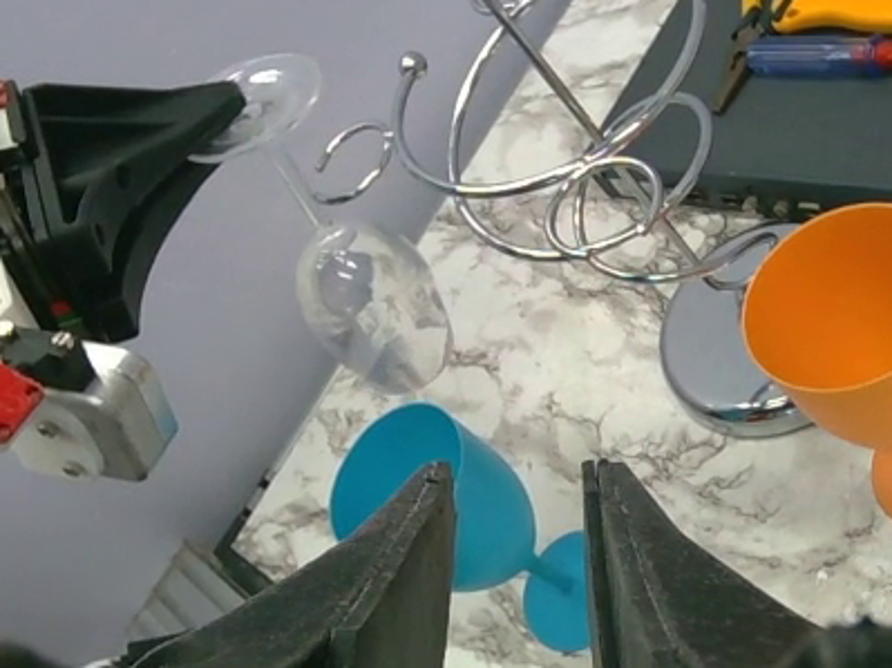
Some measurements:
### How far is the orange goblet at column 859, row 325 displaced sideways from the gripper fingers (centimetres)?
14.0cm to the right

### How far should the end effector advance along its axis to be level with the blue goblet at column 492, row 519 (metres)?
about 0.134m

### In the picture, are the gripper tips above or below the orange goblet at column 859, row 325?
below

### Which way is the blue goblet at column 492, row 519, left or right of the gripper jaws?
left

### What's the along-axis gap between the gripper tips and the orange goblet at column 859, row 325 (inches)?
about 7.1in

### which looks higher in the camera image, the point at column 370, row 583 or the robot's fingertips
the robot's fingertips

